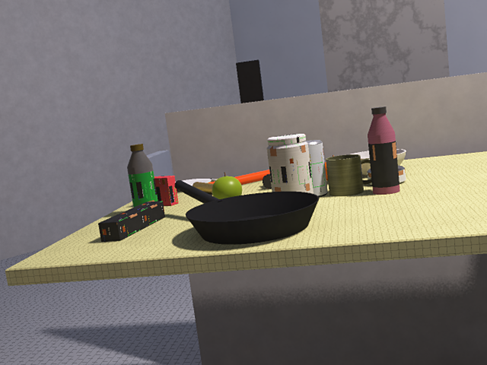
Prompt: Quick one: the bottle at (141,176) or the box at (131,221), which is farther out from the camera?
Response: the bottle

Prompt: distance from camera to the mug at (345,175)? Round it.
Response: 1.20 m

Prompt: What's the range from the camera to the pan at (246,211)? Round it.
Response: 1.11 m

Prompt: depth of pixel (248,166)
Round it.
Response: 1.88 m

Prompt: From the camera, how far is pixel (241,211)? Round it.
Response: 1.11 m

